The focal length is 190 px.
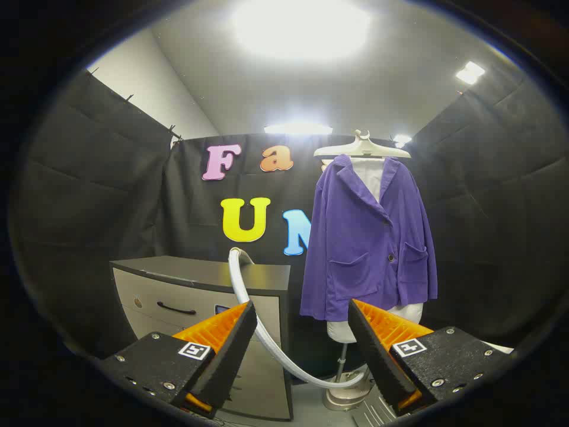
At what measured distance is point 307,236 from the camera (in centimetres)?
112.8

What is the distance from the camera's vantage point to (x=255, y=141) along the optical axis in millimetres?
1365

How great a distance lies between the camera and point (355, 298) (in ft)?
1.587

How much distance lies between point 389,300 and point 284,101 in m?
2.949

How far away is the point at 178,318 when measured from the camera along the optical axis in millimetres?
354

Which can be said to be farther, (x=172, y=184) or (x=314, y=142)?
(x=314, y=142)

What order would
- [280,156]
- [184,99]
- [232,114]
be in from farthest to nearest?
[232,114], [184,99], [280,156]

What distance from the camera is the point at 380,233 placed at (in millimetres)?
535

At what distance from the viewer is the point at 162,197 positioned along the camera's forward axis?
115.3 centimetres

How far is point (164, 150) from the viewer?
1216mm

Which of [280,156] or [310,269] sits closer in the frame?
[310,269]

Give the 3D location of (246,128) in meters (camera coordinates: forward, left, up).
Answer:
(3.146, 0.699, 1.753)

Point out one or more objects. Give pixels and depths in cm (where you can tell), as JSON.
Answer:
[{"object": "metal stand", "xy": [344, 379]}, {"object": "grey cabinet", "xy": [199, 302], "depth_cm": 35.3}, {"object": "white mannequin torso", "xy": [340, 331], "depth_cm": 47.3}, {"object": "pale hanger", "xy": [362, 148]}, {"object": "white hose", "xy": [264, 331]}, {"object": "purple jacket", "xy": [367, 237], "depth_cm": 54.4}]

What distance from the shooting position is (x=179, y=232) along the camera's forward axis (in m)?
1.102

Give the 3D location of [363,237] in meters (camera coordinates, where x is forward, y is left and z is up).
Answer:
(0.547, -0.236, -0.082)

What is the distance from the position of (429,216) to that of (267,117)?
288.6 centimetres

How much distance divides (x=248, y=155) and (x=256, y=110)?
73.80 inches

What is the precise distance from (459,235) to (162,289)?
1244mm
